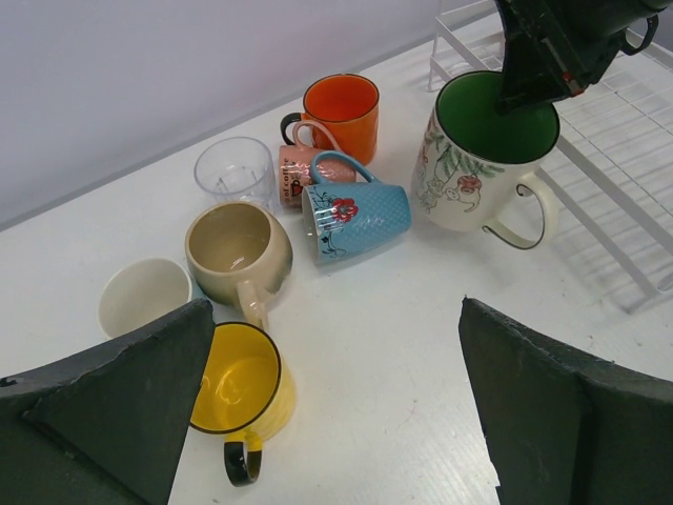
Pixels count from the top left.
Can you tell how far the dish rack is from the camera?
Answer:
53.6 centimetres
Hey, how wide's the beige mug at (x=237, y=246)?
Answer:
10.3 centimetres
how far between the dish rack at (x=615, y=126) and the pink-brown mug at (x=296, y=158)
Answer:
42.3 centimetres
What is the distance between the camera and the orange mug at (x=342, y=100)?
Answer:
52.1 centimetres
